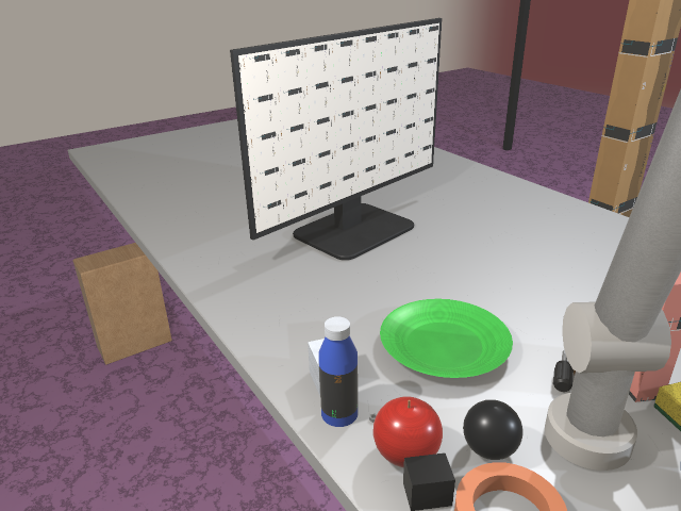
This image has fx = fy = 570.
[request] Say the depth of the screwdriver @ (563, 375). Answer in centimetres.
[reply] 75.0 cm
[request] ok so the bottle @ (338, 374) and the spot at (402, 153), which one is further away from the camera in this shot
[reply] the spot at (402, 153)
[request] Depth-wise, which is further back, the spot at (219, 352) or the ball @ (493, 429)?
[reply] the spot at (219, 352)
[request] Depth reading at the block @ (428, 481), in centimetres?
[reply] 58.5 cm
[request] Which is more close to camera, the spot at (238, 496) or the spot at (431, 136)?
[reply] the spot at (431, 136)
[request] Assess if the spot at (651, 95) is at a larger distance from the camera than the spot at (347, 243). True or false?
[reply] true
